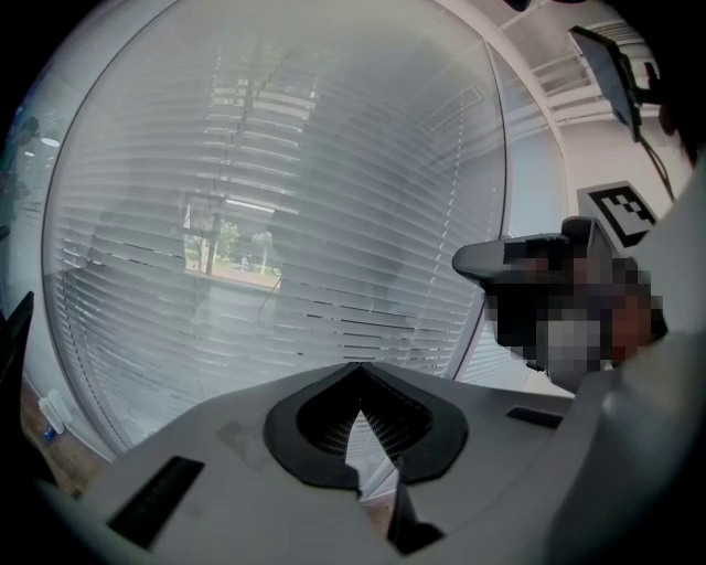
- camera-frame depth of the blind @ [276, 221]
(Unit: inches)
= 7.7
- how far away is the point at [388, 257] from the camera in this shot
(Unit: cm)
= 25.8
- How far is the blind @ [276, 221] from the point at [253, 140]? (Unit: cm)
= 12.3
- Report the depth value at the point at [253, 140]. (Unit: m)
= 0.163
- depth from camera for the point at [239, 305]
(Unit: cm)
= 19.5
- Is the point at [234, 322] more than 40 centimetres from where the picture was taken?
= No.
